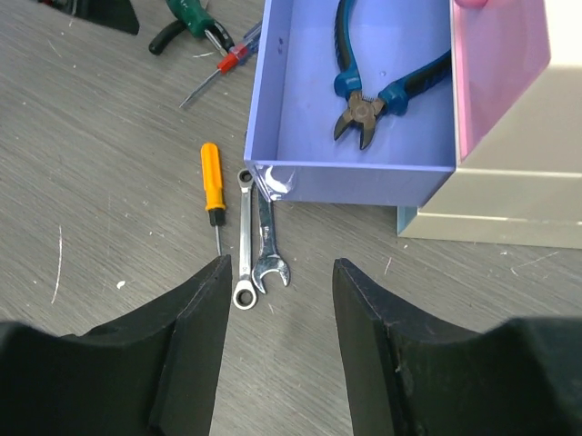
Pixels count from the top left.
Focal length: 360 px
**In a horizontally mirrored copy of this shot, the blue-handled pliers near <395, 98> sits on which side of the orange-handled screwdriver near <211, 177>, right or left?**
Left.

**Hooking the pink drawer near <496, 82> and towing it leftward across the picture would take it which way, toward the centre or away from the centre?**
Toward the centre.

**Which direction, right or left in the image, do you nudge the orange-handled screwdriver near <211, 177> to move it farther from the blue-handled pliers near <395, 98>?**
Left.

